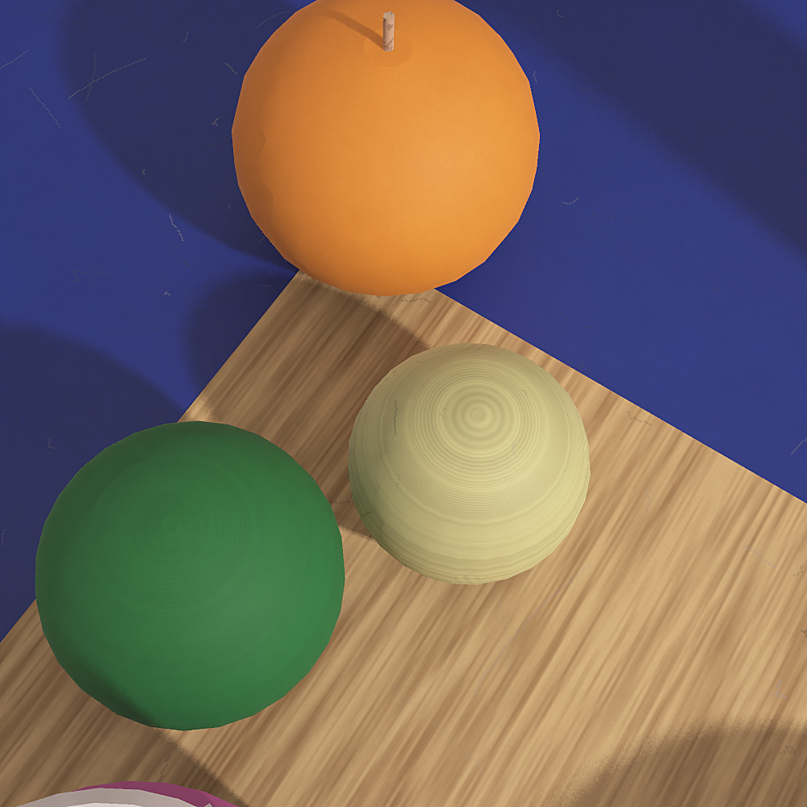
Seen from the camera, the ball located at [190, 575] lies at a depth of 8.6 inches.
Seen from the camera, the spot at [396, 21] lies at a depth of 10.5 inches.
Seen from the camera, the spot at [564, 431] lies at a depth of 9.8 inches.
Seen from the camera, the spot at [35, 375] lies at a depth of 12.0 inches.
